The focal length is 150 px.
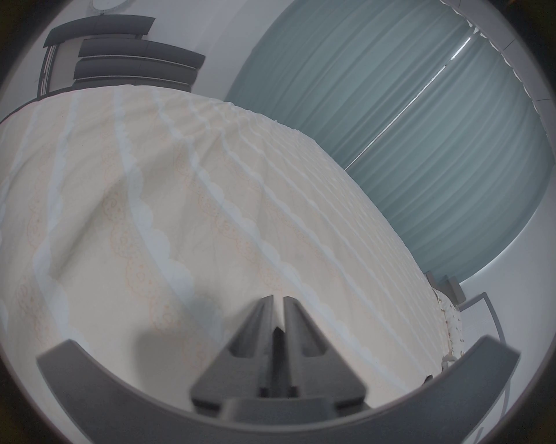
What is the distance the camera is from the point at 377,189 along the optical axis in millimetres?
1105

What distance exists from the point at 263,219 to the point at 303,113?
1.451m

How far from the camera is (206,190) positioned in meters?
0.142

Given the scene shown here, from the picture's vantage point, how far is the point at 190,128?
190mm

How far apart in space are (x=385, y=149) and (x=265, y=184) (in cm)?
127.2

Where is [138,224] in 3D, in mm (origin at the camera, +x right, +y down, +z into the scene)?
(-99, 2, 83)

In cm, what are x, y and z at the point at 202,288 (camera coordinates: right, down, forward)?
(-4.9, 4.4, 8.8)

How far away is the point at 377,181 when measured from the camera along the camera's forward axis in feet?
3.562

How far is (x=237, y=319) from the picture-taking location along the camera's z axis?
89 millimetres

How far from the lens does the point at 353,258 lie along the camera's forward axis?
23.8 centimetres

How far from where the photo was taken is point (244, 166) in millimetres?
212

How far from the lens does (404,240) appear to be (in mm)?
1114

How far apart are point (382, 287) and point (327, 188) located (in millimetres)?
273

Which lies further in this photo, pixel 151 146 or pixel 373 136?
pixel 373 136

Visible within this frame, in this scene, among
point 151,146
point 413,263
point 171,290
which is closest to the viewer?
point 171,290

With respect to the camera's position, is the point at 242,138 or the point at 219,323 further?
the point at 242,138

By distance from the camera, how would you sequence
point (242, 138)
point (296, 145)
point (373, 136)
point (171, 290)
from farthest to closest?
point (373, 136) > point (296, 145) > point (242, 138) > point (171, 290)

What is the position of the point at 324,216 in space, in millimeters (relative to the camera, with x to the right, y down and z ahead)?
(85, -10, 265)

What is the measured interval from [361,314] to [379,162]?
1277 mm

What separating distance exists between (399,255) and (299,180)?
558mm

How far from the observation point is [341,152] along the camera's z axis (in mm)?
1154

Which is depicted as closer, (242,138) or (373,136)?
(242,138)

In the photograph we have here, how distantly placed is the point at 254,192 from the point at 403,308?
0.410m
